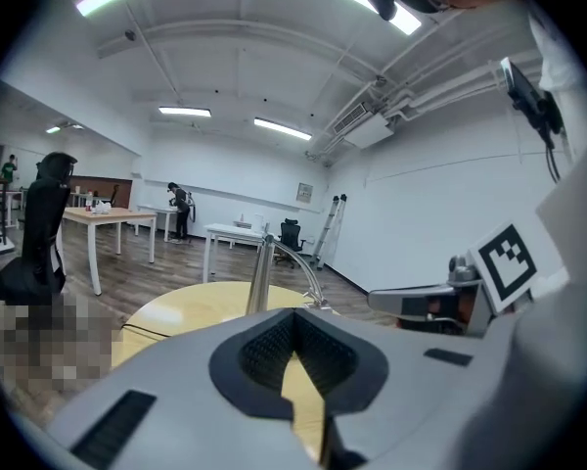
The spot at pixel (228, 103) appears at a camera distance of 2.5 meters.
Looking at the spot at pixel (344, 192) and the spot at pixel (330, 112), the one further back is the spot at pixel (344, 192).
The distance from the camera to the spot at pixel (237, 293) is 0.5 meters.
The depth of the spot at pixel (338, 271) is 3.4 meters.
